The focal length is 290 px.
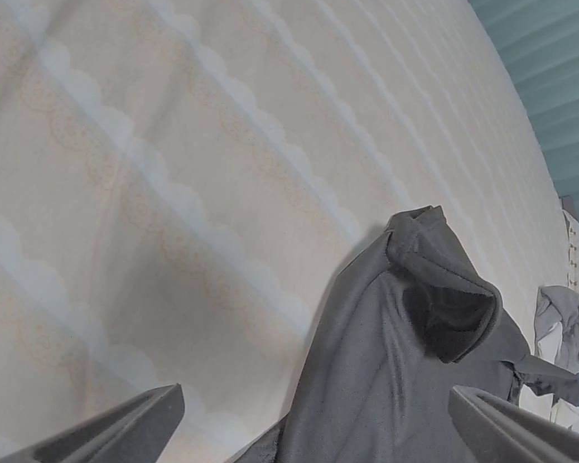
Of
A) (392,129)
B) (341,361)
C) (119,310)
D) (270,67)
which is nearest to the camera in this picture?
(119,310)

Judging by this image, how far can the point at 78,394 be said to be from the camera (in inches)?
3.90

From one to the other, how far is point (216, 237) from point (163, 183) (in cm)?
3.8

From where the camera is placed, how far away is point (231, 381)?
13.7 cm

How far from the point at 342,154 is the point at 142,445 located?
0.675 feet

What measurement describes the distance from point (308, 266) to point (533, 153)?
3.414 feet

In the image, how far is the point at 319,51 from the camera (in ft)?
0.731

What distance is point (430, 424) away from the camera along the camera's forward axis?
21.1 cm

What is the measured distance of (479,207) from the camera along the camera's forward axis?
0.348 metres

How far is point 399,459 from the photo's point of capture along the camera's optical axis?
185mm

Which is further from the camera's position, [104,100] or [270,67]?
[270,67]

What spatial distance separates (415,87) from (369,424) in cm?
34.7

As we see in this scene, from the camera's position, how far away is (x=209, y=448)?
0.400 ft

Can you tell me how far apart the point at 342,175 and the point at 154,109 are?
13.1cm

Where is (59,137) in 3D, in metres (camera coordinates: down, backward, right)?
(-0.046, -0.114, -0.109)

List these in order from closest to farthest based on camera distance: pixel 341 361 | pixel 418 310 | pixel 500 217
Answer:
pixel 341 361 < pixel 418 310 < pixel 500 217

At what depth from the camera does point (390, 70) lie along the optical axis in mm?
281

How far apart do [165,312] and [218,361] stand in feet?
0.119

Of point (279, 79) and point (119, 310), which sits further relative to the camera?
point (279, 79)

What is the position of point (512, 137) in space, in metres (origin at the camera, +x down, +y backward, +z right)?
(-0.249, -0.593, 0.557)

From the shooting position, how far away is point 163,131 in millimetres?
144

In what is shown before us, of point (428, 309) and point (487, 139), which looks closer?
point (428, 309)

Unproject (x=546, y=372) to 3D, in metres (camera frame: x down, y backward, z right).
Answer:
(0.202, -0.295, 0.374)
